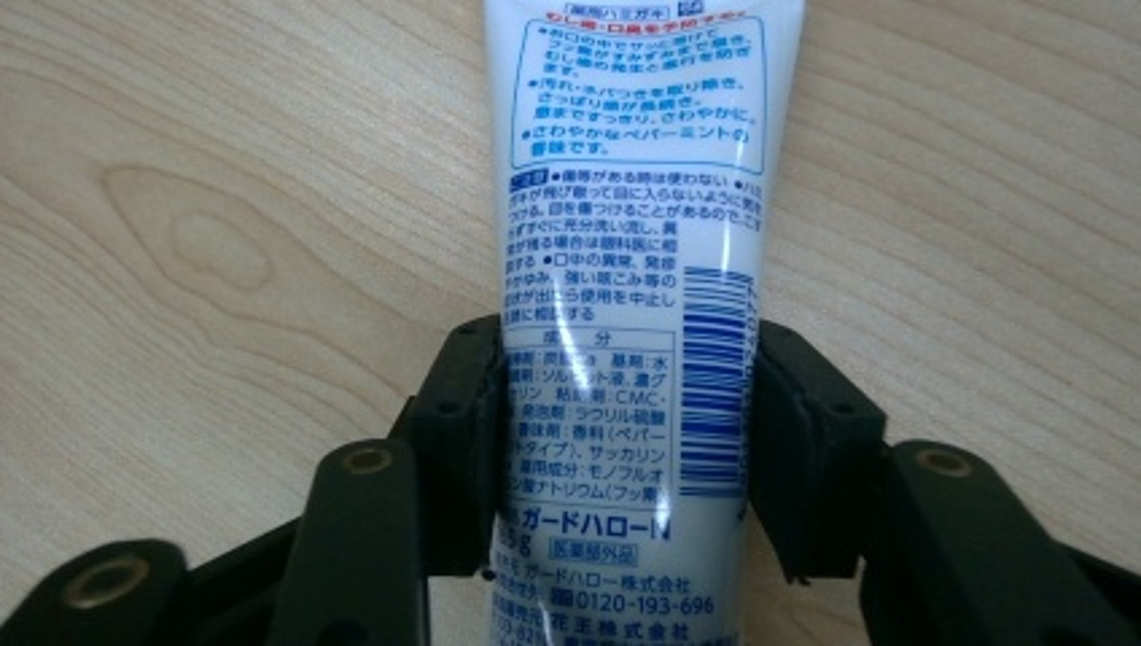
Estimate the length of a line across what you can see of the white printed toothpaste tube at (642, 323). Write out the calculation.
Physical size ≈ 3.4 cm
Endpoints: (504, 323), (757, 323)
Apparent size = 757 - 504 = 253 px
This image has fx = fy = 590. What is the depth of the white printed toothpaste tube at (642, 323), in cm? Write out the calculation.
Distance from the camera = focal length * physical size / apparent size = 590 * 3.4 / 253 = 7.9 cm
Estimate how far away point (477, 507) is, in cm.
7.0
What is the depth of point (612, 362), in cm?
7.4
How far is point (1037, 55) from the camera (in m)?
0.109
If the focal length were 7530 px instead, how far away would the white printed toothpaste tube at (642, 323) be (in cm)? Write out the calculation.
Distance from the camera = focal length * physical size / apparent size = 7530 * 3.4 / 253 = 101.2 cm
